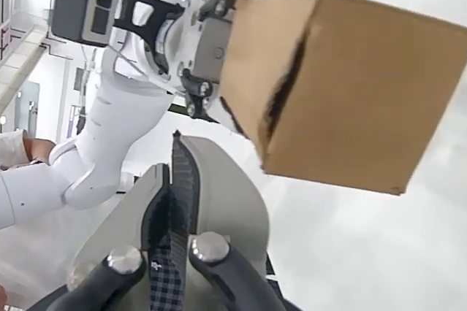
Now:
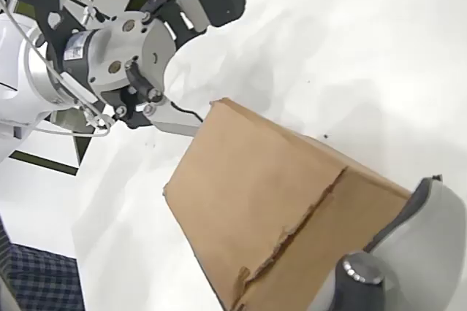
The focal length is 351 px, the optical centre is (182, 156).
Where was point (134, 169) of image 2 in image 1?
hidden
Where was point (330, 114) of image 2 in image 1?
out of view
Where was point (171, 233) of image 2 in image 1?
hidden
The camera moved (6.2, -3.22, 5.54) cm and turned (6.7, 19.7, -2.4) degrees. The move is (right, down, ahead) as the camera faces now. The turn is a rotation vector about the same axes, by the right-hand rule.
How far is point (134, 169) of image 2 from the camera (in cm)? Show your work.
Match in image 1: hidden, so can't triangulate
Estimated depth ≈ 45.6 cm
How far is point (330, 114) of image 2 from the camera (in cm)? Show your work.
Match in image 1: out of view, so can't triangulate
Estimated depth ≈ 22.6 cm
